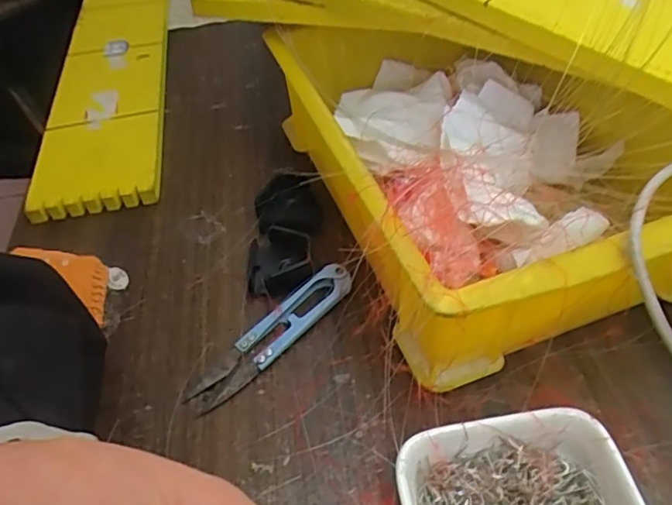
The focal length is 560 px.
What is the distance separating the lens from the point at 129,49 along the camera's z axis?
1.572 ft

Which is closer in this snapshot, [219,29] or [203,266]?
[203,266]

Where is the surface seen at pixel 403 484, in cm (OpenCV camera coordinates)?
(2.5, 8.5, 20.3)

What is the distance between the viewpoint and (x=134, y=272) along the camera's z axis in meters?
0.318

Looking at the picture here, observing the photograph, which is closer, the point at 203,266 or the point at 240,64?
the point at 203,266

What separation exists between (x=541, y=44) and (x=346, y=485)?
22.5 centimetres

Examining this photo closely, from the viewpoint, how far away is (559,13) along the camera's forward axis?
27.6 cm

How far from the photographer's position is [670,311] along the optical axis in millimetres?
275

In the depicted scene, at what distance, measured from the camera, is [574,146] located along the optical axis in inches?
12.85

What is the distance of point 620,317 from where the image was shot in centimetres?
27.9

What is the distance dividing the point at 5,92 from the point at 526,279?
696 millimetres

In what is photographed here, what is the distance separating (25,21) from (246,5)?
0.455 m

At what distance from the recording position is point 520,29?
10.85 inches

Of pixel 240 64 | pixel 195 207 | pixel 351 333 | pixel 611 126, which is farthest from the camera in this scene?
pixel 240 64

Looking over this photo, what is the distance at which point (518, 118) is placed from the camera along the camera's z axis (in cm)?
32.3

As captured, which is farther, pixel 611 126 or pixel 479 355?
pixel 611 126

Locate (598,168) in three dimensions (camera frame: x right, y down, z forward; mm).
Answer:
(152, -49, 321)

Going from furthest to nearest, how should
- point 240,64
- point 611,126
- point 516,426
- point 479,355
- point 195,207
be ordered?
point 240,64, point 195,207, point 611,126, point 479,355, point 516,426

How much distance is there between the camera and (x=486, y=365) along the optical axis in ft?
0.838

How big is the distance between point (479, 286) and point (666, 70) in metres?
0.133

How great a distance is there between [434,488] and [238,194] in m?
0.221

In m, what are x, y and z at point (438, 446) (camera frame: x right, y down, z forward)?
(0.039, 0.075, 0.214)

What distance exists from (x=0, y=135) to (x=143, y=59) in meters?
0.437
